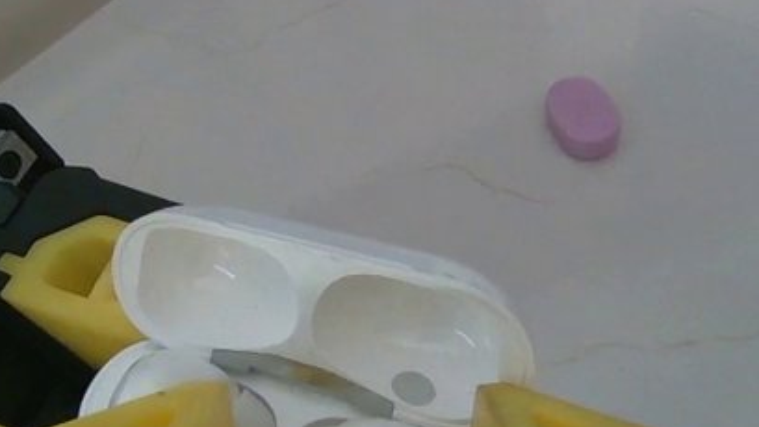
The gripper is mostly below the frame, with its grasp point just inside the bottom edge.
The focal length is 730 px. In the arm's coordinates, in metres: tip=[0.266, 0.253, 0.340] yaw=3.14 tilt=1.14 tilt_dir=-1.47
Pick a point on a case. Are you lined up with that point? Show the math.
Case: pixel (303, 309)
Spot straight below the gripper: (353, 416)
Gap right in the image ≈ -0.005 m
Gap up in the image ≈ 0.012 m
Image right, in the arm's axes = (cos(yaw), sin(yaw)) = (cos(3.14), sin(3.14)) = (-1.000, 0.002)
Image up, in the arm's axes = (-sin(yaw), cos(yaw)) = (-0.002, -1.000)
Move = gap right × image right + gap up × image up = -0.005 × (-1.000, 0.002) + 0.012 × (-0.002, -1.000) = (0.005, -0.012) m
Target = tip + move = (0.266, 0.253) + (0.005, -0.012) = (0.271, 0.241) m
Distance to move = √(0.005² + (-0.012)²) = 0.013 m
Lined up (within 0.02 m)? 0.013 < 0.02, so yes
